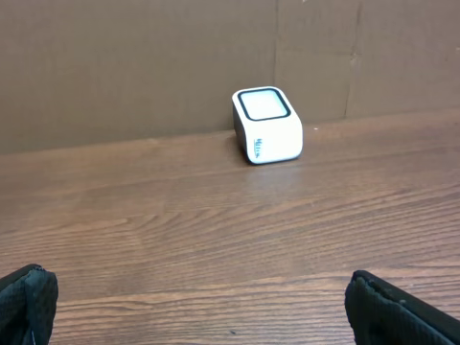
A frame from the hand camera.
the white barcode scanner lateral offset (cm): 10.6 to the right
